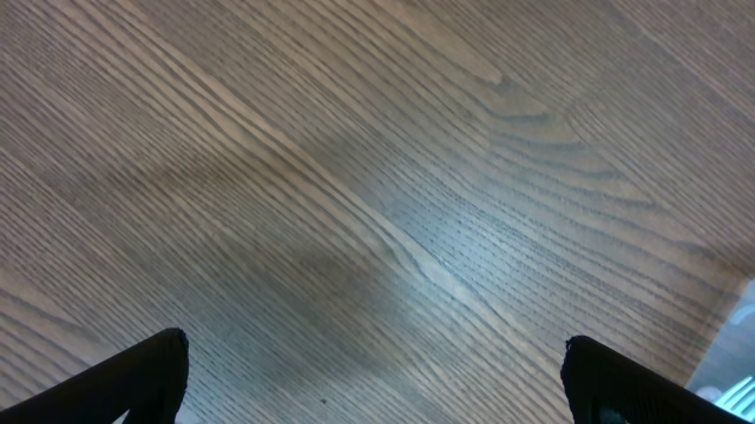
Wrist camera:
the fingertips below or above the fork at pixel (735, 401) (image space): Above.
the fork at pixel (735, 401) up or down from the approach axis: Down.
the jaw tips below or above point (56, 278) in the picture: Below.
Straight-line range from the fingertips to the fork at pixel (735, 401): 0.298 m.
